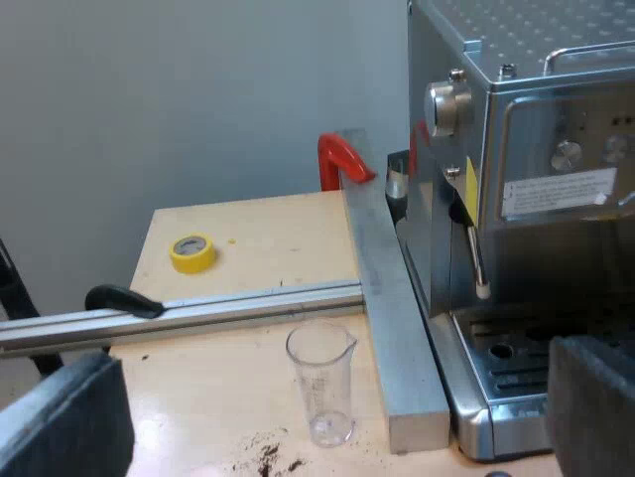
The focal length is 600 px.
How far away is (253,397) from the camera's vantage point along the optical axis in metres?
0.58

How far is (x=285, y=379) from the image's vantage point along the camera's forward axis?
1.946 ft

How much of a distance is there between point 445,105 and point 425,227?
16.1 cm

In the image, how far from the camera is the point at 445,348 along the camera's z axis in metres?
0.54

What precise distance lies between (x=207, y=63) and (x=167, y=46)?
0.223 ft

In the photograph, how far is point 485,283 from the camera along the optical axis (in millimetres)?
542

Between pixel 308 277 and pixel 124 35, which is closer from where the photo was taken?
pixel 308 277

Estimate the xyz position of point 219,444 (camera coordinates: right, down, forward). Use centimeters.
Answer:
(-9.4, 17.0, 53.9)

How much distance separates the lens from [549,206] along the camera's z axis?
381 millimetres

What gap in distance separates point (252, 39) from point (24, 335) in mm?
590

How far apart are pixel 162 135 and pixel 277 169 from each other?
0.21m

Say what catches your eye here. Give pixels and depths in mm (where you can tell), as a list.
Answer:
- red clamp (342, 159): 811 mm
- yellow tape roll (193, 251): 749 mm
- black lever (119, 298): 649 mm
- clear measuring glass (322, 383)
- table (248, 238): 791 mm
- espresso machine (516, 199): 376 mm

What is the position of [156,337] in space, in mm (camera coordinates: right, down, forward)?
(-183, 90, 652)

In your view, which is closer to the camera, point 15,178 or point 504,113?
point 504,113

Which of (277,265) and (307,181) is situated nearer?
(277,265)

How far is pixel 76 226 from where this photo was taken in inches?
46.19

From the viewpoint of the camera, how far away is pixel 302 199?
859 mm

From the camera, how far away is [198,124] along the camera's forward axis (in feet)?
3.51
